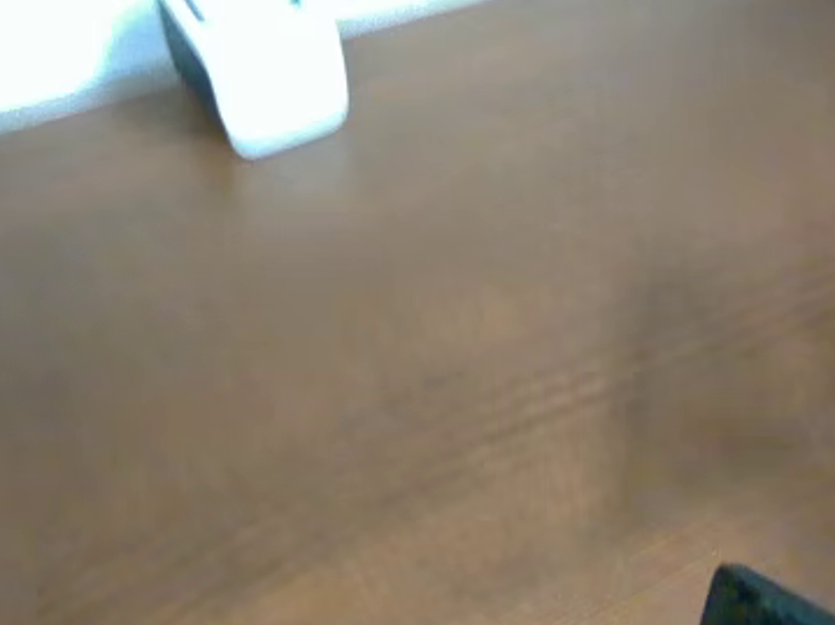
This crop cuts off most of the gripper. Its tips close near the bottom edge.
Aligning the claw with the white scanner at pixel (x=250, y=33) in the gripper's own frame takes 0.055 meters to the left and 0.040 meters up.
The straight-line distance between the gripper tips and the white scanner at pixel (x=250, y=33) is 0.442 meters.
